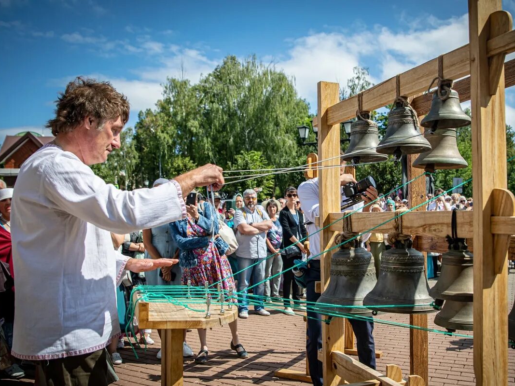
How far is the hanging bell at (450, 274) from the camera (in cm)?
232.4
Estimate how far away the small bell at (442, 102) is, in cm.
271.7
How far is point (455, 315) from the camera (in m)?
2.512
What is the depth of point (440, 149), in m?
3.225
